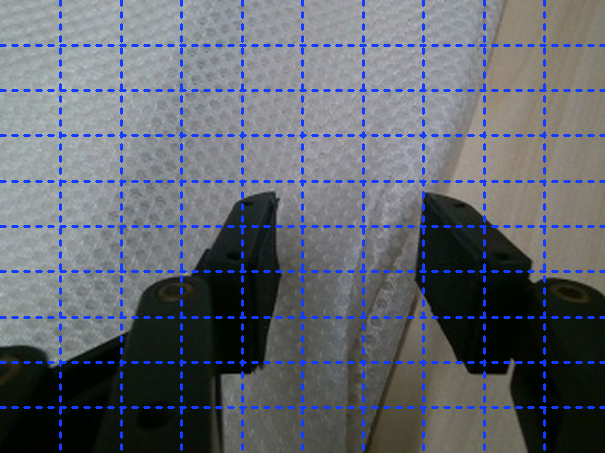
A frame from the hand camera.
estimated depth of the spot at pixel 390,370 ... 11.0 centimeters
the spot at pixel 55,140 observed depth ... 12.0 centimeters
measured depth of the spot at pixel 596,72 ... 12.8 centimeters
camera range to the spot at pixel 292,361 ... 10.7 centimeters
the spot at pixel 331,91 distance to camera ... 12.4 centimeters
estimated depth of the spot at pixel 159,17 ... 12.6 centimeters
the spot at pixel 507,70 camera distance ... 12.8 centimeters
